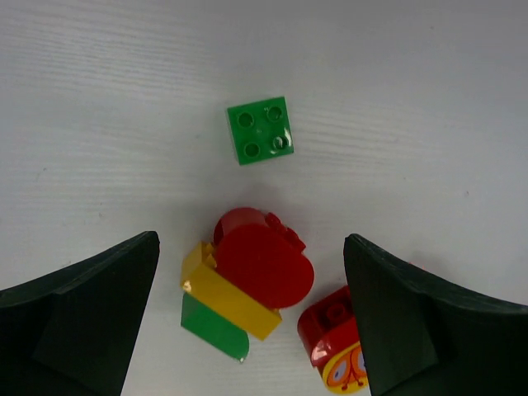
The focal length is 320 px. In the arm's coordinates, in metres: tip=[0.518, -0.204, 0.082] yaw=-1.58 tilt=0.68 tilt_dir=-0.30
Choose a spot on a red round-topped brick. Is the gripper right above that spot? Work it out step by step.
Red round-topped brick: pixel (264, 266)
Where the gripper would land: (240, 224)
Error right in the image ≈ 0.012 m
Error up in the image ≈ -0.025 m
Image right, in the arm's axes = (cos(yaw), sin(yaw)) = (cos(-1.58), sin(-1.58)) = (-0.009, -1.000)
Image up, in the arm's axes = (-sin(yaw), cos(yaw)) = (1.000, -0.009)
Move = error right × image right + error up × image up = 0.012 × (-0.009, -1.000) + (-0.025) × (1.000, -0.009) = (-0.025, -0.012) m
New position = tip + move = (0.518, -0.204) + (-0.025, -0.012) = (0.493, -0.216) m
Length of the move = √((-0.025)² + (-0.012)²) = 0.028 m
Lined up (within 0.02 m)? 0.028 ≥ 0.02, so no
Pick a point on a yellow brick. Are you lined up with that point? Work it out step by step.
Yellow brick: pixel (232, 292)
Where the gripper would land: (240, 224)
Error right in the image ≈ -0.006 m
Error up in the image ≈ -0.039 m
Image right, in the arm's axes = (cos(yaw), sin(yaw)) = (cos(-1.58), sin(-1.58)) = (-0.009, -1.000)
Image up, in the arm's axes = (-sin(yaw), cos(yaw)) = (1.000, -0.009)
Move = error right × image right + error up × image up = -0.006 × (-0.009, -1.000) + (-0.039) × (1.000, -0.009) = (-0.039, 0.006) m
New position = tip + move = (0.518, -0.204) + (-0.039, 0.006) = (0.479, -0.198) m
Length of the move = √((-0.039)² + 0.006²) = 0.039 m
Lined up (within 0.02 m)? 0.039 ≥ 0.02, so no
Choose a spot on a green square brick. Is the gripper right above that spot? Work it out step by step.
Green square brick: pixel (261, 131)
Where the gripper would land: (240, 224)
Error right in the image ≈ 0.012 m
Error up in the image ≈ 0.048 m
Image right, in the arm's axes = (cos(yaw), sin(yaw)) = (cos(-1.58), sin(-1.58)) = (-0.009, -1.000)
Image up, in the arm's axes = (-sin(yaw), cos(yaw)) = (1.000, -0.009)
Move = error right × image right + error up × image up = 0.012 × (-0.009, -1.000) + 0.048 × (1.000, -0.009) = (0.048, -0.012) m
New position = tip + move = (0.518, -0.204) + (0.048, -0.012) = (0.566, -0.216) m
Length of the move = √(0.048² + (-0.012)²) = 0.049 m
Lined up (within 0.02 m)? 0.049 ≥ 0.02, so no
